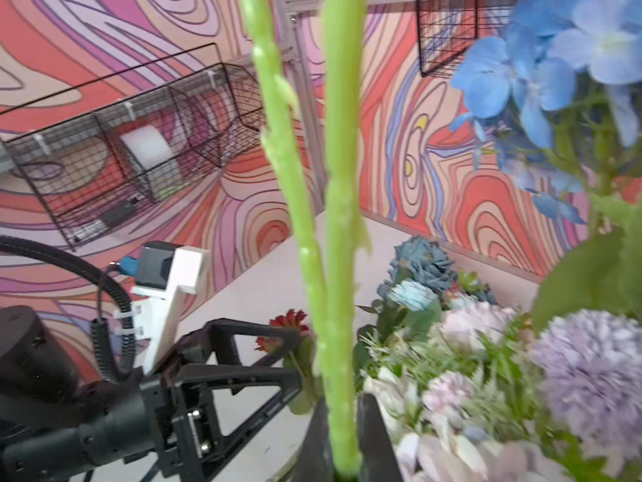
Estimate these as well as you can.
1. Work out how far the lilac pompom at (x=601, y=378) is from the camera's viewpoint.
157mm
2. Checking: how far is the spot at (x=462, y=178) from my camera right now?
676mm
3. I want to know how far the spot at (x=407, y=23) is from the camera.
599mm
